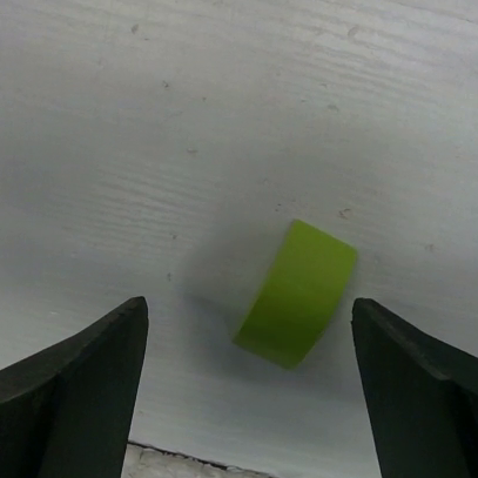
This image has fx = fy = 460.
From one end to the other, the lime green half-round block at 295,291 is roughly 0.05 meters.
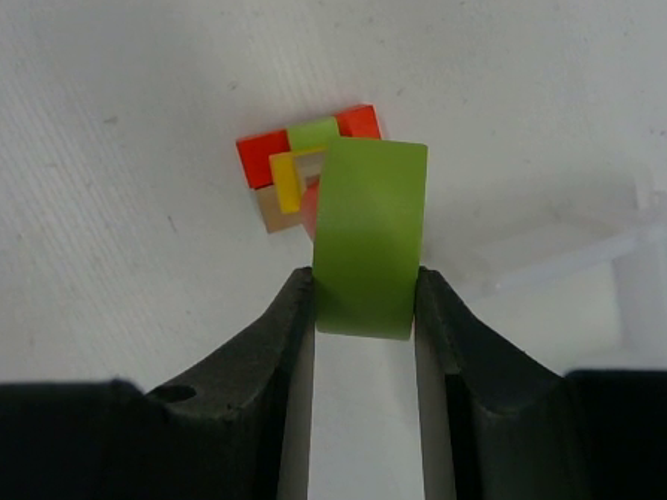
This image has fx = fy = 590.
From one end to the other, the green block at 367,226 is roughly 0.05 meters.
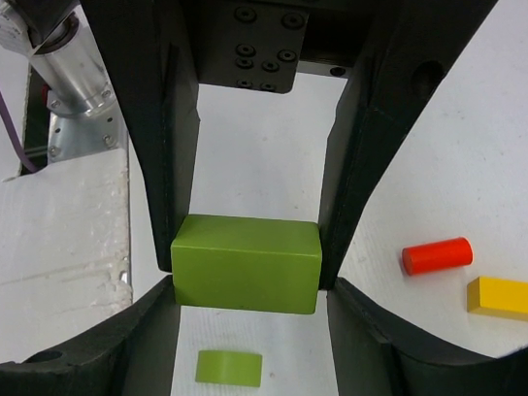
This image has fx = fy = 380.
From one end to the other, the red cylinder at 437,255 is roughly 0.06 meters.
